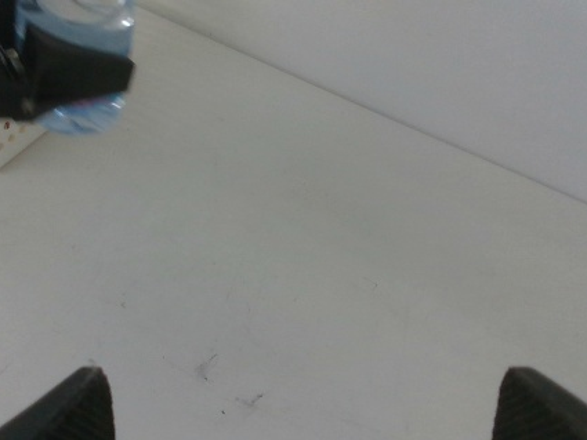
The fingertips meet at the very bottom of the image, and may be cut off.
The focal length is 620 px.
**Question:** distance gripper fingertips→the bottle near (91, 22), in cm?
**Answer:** 29.0 cm

